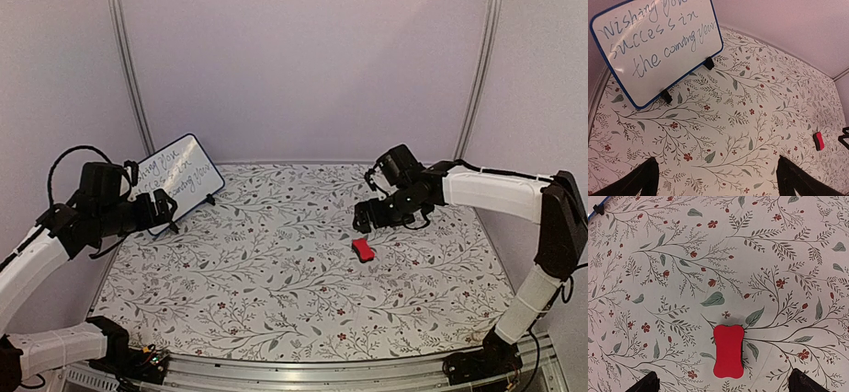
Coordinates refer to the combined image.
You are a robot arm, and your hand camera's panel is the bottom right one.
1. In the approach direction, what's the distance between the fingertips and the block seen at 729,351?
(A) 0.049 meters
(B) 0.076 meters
B
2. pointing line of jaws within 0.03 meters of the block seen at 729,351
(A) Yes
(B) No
B
